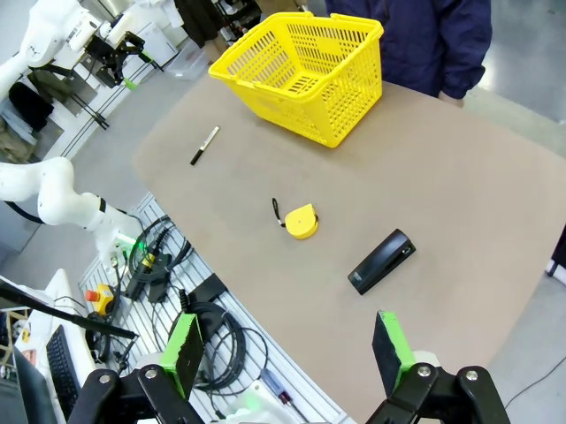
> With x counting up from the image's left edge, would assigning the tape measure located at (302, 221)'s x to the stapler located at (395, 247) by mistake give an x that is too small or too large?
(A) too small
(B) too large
A
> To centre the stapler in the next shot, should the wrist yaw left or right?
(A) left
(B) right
B
